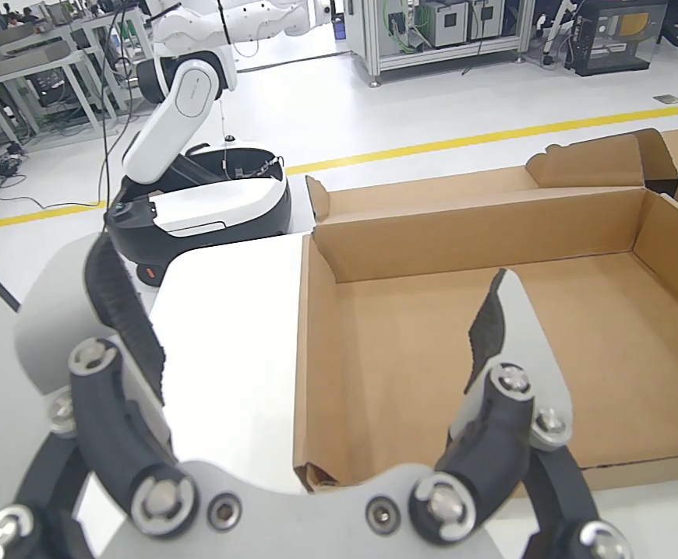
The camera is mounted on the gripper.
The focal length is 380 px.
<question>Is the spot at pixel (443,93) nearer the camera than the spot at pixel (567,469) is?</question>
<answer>no</answer>
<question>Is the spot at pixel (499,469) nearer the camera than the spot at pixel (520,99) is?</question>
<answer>yes</answer>
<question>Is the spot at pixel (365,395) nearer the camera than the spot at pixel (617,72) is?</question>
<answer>yes</answer>
